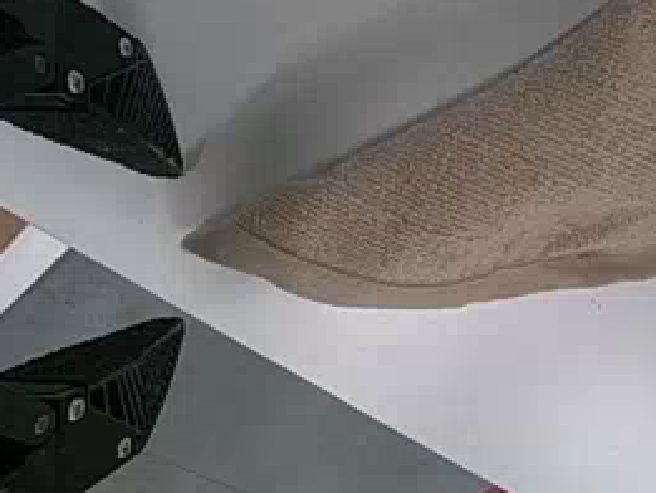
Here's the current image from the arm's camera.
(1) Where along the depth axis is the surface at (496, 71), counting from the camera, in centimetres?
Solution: 18.4 cm
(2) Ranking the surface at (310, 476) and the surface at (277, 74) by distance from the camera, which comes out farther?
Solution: the surface at (310, 476)
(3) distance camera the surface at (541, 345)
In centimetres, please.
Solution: 28.1 cm
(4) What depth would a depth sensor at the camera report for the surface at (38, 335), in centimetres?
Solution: 132.2 cm
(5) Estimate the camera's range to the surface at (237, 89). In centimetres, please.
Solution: 18.1 cm
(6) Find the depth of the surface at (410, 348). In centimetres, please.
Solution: 27.1 cm
